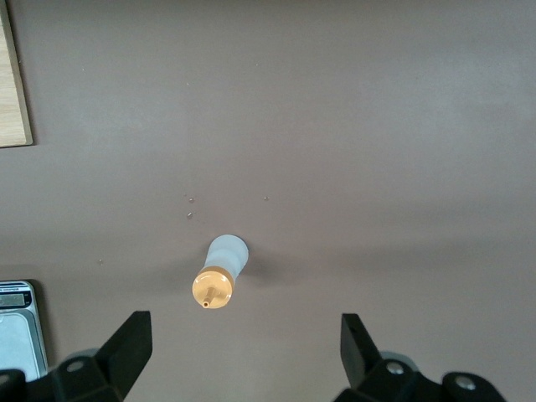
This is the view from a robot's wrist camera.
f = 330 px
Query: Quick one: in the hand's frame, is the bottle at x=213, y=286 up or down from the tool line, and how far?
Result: Down by 8.0 cm.
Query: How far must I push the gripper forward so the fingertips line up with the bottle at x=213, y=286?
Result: 25.1 cm.
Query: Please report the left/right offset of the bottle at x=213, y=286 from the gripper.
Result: Left by 6.1 cm.
